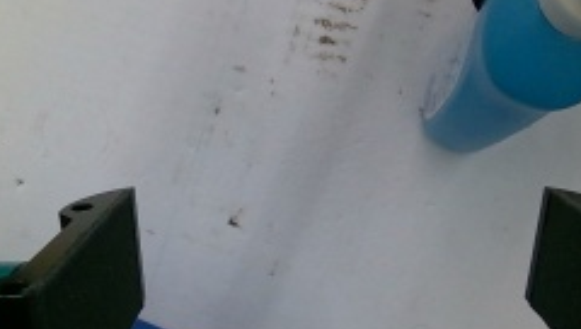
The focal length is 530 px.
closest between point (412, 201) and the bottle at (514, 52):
bottle at (514, 52)
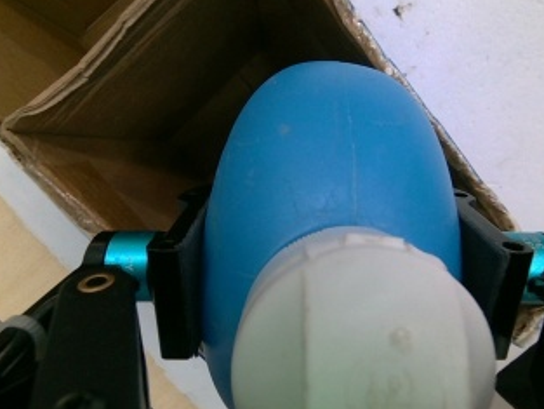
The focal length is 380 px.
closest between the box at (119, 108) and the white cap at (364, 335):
white cap
